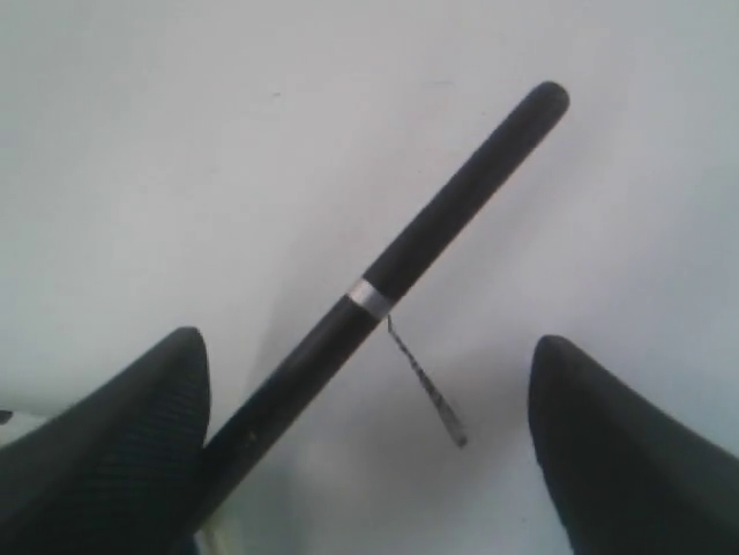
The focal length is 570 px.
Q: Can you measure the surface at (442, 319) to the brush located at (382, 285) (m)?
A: I'd say 0.047 m.
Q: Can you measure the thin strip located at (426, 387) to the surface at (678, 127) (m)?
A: I'd say 0.095 m.
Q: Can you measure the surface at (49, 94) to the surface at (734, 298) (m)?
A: I'd say 0.196 m.
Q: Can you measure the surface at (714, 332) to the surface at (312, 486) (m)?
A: I'd say 0.107 m.
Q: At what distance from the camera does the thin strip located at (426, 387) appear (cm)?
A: 14.6 cm, roughly.
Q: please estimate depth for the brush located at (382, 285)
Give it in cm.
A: Estimated at 10.6 cm.
